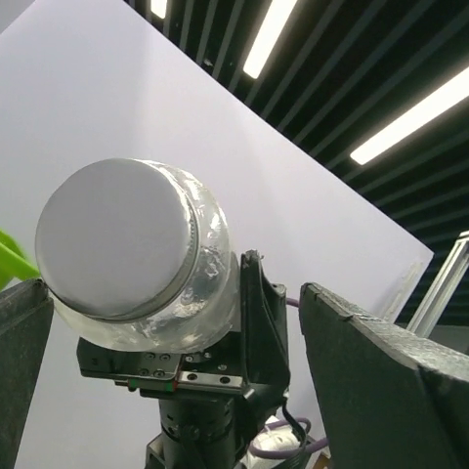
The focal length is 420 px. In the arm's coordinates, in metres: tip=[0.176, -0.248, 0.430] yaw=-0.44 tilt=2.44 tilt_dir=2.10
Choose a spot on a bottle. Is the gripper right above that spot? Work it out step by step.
Bottle: at (139, 263)
Where the gripper would land: (143, 327)
Gap right in the picture ≈ -0.009 m
Gap up in the picture ≈ -0.022 m (as if seen from straight overhead; perspective puts the point's pixel above the landing spot)
Picture right, in the arm's axes = (cos(yaw), sin(yaw)) = (cos(-0.44), sin(-0.44)) = (0.905, -0.426)
Picture up, in the arm's axes = (-sin(yaw), cos(yaw)) = (0.426, 0.905)
Move = gap right × picture right + gap up × picture up = -0.009 × (0.905, -0.426) + (-0.022) × (0.426, 0.905) = (-0.018, -0.016) m
New position = tip + move = (0.176, -0.248) + (-0.018, -0.016) = (0.158, -0.264) m
Length of the move = √((-0.018)² + (-0.016)²) = 0.024 m
Lined up (within 0.02 m)? 0.024 ≥ 0.02, so no
